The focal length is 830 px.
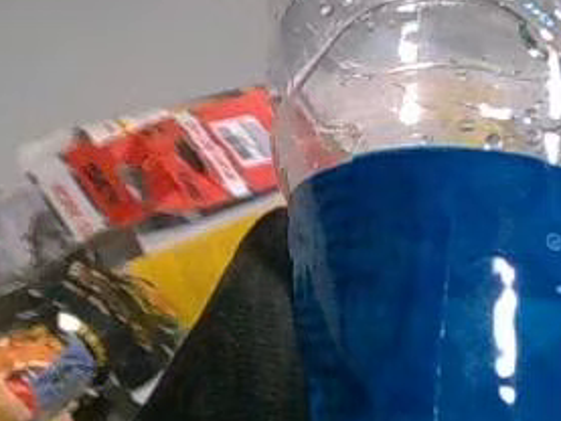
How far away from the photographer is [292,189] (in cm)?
8.0

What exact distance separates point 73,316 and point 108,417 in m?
0.037

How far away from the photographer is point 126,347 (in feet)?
0.779

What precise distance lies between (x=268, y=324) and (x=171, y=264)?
0.690 feet

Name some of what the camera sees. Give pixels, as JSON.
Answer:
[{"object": "clear plastic bottle", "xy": [440, 41]}]

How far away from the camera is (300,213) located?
7.5 cm

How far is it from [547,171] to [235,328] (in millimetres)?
30

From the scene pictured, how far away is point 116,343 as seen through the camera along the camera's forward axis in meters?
0.235

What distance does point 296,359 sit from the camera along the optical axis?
0.069 m

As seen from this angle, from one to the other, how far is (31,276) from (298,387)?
0.758 ft

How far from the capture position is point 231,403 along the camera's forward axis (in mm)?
66

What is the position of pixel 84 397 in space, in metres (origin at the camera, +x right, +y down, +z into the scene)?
(-0.054, 0.052, 0.235)

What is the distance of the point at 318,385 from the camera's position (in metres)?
0.066

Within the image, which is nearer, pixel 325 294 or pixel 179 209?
pixel 325 294

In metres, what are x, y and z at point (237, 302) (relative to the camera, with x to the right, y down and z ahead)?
(-0.004, 0.008, 0.076)

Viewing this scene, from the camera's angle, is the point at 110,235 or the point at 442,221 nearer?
the point at 442,221

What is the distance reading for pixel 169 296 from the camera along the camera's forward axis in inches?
10.99

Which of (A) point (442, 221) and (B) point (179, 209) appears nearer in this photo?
(A) point (442, 221)
